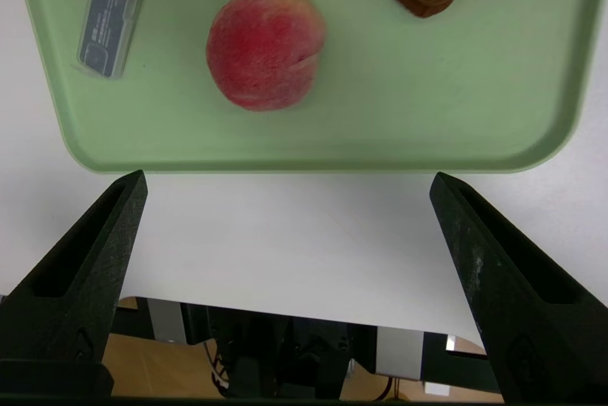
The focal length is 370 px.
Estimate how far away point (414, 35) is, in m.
0.234
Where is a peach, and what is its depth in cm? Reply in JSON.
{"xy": [268, 26], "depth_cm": 19.5}
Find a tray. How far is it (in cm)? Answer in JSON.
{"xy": [447, 91], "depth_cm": 23.9}
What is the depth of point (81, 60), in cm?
29.6
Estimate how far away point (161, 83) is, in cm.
29.8
